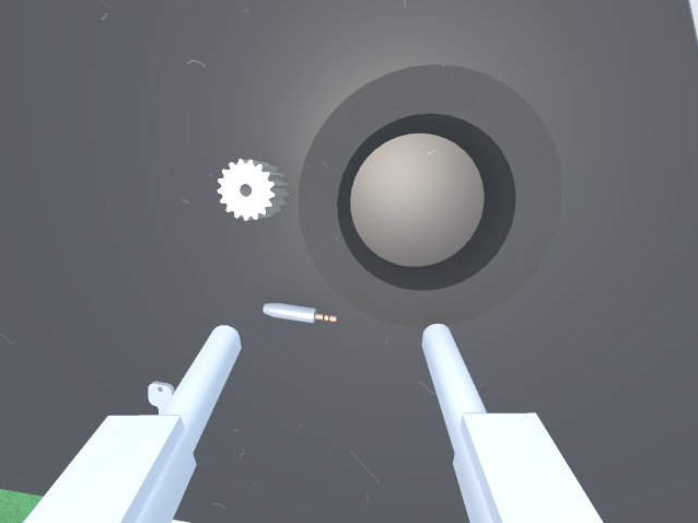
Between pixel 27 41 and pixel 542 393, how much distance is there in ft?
1.253

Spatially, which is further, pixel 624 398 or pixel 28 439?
pixel 28 439

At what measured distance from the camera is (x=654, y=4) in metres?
0.154

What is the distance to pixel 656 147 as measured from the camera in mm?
166

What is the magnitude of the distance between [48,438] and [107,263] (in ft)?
0.555

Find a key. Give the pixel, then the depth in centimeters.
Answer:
(160,394), 23.6 centimeters

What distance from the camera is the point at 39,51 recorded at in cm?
19.7

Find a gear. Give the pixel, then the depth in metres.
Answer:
(260, 189), 0.173 metres

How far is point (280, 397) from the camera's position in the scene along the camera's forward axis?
0.746 feet

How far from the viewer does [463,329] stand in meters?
0.200

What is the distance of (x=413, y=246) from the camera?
193mm

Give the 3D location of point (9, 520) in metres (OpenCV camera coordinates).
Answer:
(-1.308, 0.999, 1.247)

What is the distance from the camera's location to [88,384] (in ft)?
0.810

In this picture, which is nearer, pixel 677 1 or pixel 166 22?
pixel 677 1

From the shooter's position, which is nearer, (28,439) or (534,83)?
(534,83)

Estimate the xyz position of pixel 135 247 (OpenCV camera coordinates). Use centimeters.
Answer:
(-14.3, -0.9, 21.7)

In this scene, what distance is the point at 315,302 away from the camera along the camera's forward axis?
209mm

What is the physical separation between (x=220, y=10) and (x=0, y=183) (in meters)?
0.190

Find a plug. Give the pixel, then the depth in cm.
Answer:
(295, 313), 20.2 cm

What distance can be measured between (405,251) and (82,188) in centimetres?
21.3
